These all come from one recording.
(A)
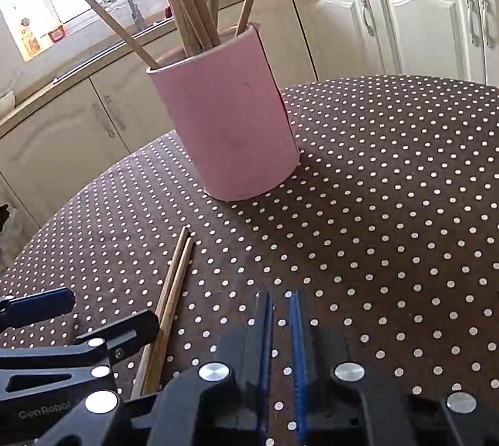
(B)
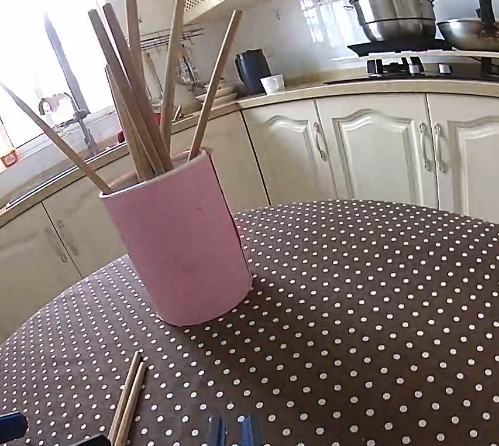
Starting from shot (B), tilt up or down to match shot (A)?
down
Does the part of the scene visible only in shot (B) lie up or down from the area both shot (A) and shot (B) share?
up
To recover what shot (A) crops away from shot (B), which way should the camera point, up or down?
up
